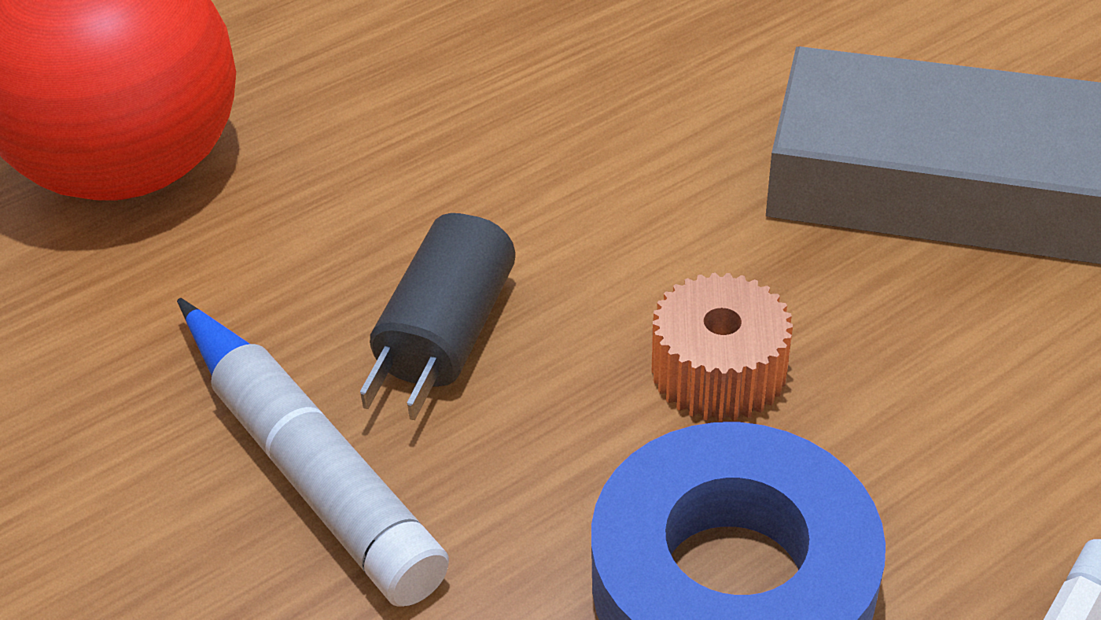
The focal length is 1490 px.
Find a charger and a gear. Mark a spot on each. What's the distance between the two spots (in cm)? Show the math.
Charger: pixel (440, 306), depth ≈ 38.2 cm
Gear: pixel (720, 346), depth ≈ 37.4 cm
Gap in the image plane ≈ 7.2 cm
Depth gap = 38.2 - 37.4 = 0.8 cm
Straight-line distance = sqrt(gap in the image plane^2 + depth gap^2) = sqrt(7.2^2 + 0.8^2) = 7.2 cm
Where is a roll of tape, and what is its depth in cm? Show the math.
Pixel: (741, 494)
Edge pixels: (592, 521), (881, 521)
Apparent size = 881 - 592 = 289 px
Real size ≈ 6.5 cm
Depth = focal length * real size / apparent size = 1490 * 6.5 / 289 = 33.5 cm
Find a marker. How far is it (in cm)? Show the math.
Pixel: (321, 464)
Edge pixels: (279, 468), (330, 423)
Apparent size = sqrt((330 - 279)^2 + (468 - 423)^2) = 68 px
Real size ≈ 1.6 cm
Depth = focal length * real size / apparent size = 1490 * 1.6 / 68 = 35.1 cm
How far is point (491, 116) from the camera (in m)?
0.471
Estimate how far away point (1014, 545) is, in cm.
35.2
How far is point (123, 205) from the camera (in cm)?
44.7
